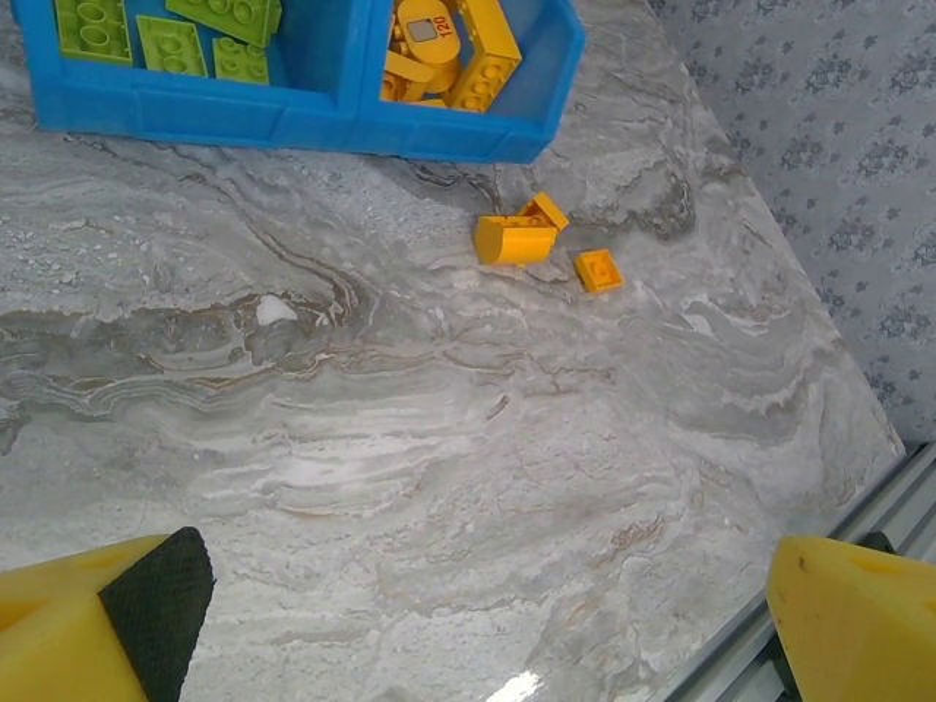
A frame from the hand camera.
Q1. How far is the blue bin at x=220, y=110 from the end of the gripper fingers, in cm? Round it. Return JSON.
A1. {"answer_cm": 29}

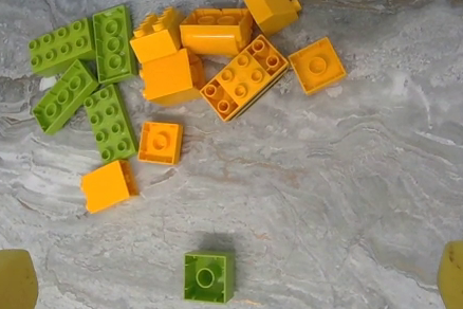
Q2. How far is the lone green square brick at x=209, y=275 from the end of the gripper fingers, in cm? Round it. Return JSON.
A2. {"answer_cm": 22}

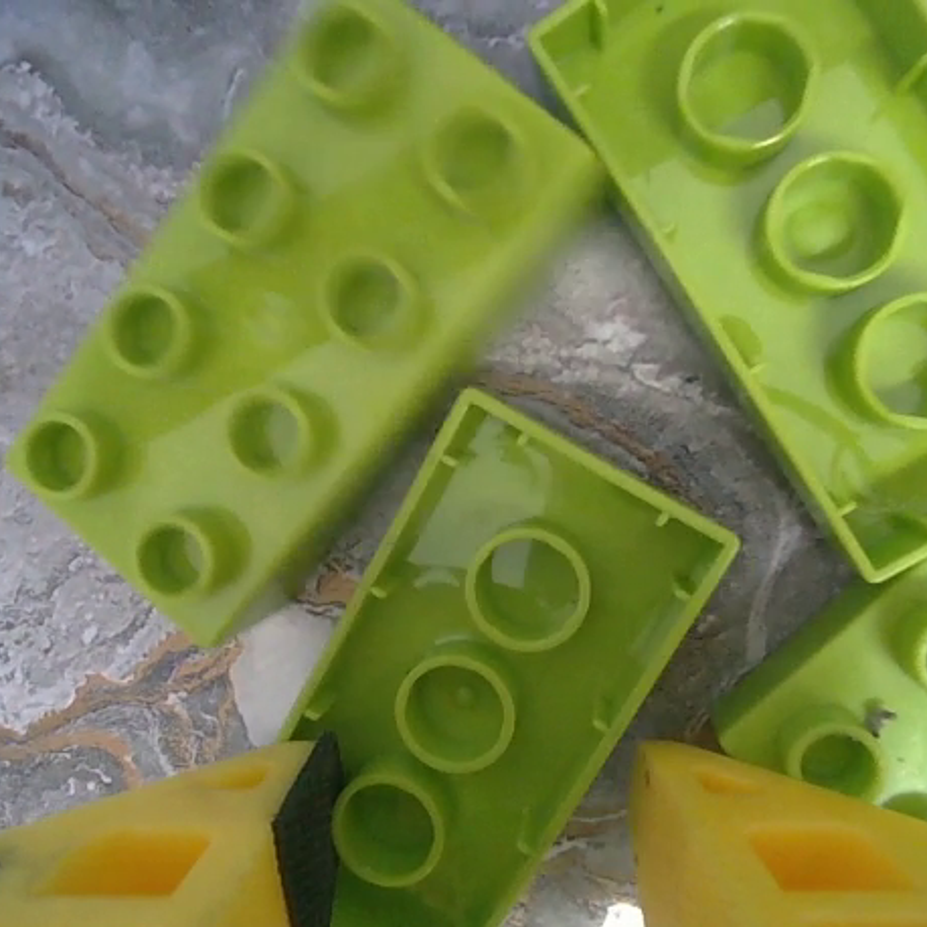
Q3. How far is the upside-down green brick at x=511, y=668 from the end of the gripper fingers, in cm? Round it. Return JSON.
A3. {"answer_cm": 2}

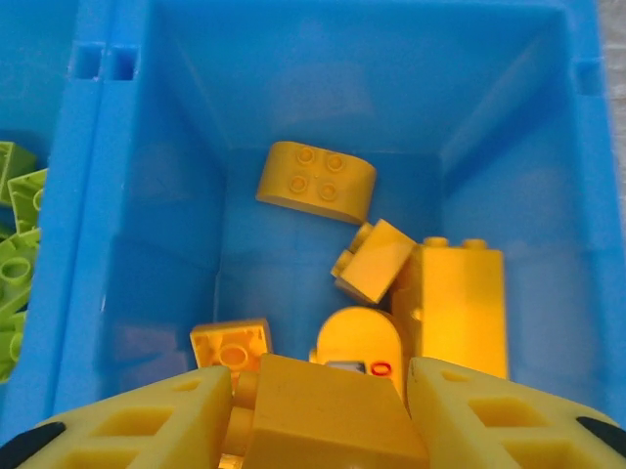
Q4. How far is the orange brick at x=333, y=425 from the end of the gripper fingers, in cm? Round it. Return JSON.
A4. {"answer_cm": 2}

